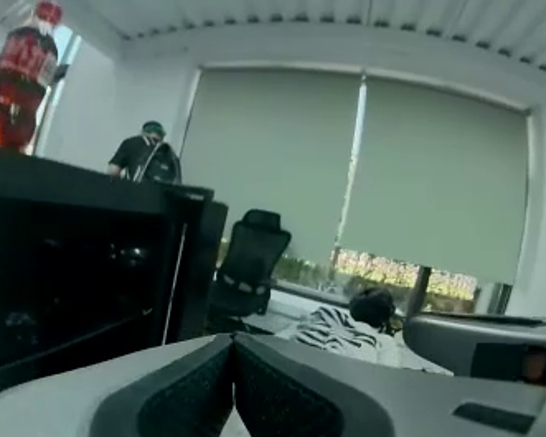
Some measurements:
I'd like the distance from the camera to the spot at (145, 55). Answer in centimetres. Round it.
It's roughly 234 cm from the lens.
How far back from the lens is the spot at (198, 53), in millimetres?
The camera is 2235 mm from the spot at (198, 53).
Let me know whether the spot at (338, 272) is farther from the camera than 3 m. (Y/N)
N
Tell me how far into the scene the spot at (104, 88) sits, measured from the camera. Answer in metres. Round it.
2.48 m, roughly.
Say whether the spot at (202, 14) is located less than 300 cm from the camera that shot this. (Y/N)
Y
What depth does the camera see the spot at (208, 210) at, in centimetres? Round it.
Roughly 33 cm from the viewpoint.
